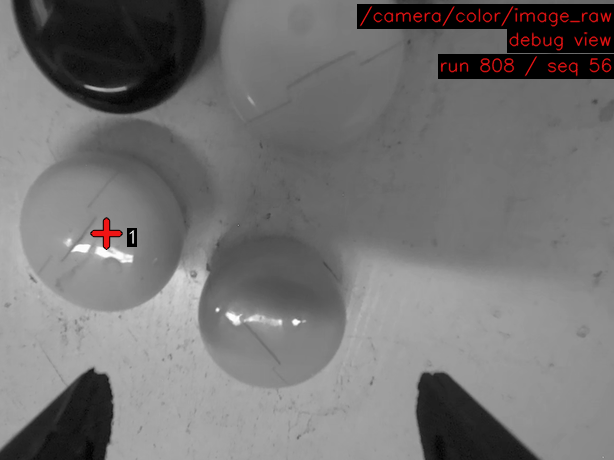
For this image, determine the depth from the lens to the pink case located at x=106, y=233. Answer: roughly 4.1 in
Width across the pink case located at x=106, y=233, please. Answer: roughly 1.9 in
